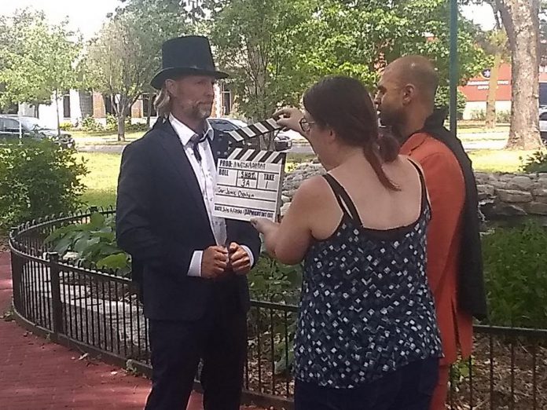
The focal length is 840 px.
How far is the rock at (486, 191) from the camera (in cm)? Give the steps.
Endpoints: (477, 191), (494, 191)
Real size ~ 19.6 cm
Size in the image = 494 - 477 = 17 px
Depth = focal length * real size / size in the image = 840 * 19.6 / 17 = 968.5 cm
